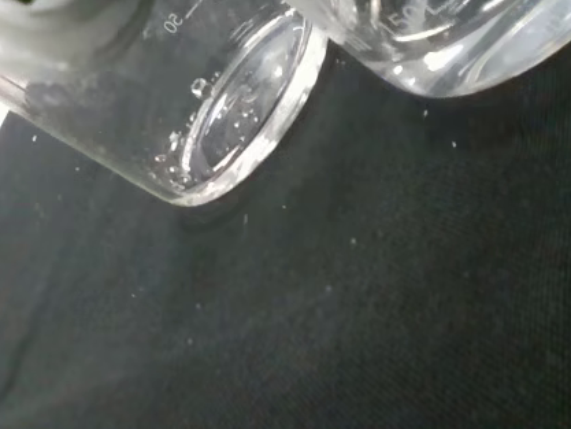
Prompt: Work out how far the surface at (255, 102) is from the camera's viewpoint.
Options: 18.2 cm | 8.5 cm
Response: 18.2 cm

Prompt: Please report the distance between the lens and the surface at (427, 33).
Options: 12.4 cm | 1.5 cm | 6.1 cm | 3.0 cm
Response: 12.4 cm

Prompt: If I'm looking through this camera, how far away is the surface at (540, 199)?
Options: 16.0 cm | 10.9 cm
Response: 10.9 cm

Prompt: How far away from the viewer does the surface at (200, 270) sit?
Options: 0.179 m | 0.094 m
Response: 0.179 m

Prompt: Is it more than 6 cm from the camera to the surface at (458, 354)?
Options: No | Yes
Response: Yes

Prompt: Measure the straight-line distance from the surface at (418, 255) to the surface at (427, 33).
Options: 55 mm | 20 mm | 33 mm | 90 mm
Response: 33 mm

